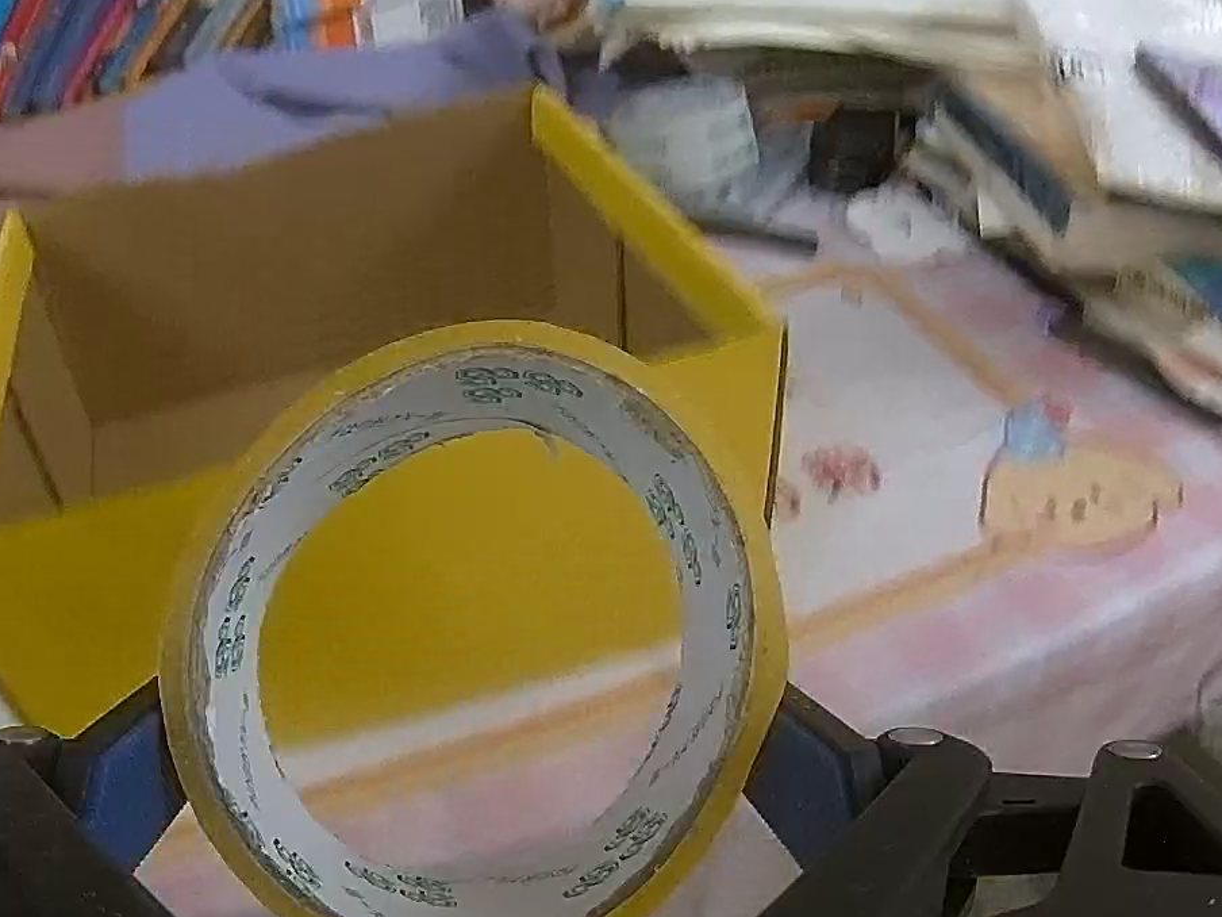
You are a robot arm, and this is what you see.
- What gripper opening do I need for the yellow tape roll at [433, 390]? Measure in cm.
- Approximately 7.6 cm.
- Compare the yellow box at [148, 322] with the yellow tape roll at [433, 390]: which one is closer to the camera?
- The yellow tape roll.
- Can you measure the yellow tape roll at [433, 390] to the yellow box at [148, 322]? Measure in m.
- Approximately 0.342 m.
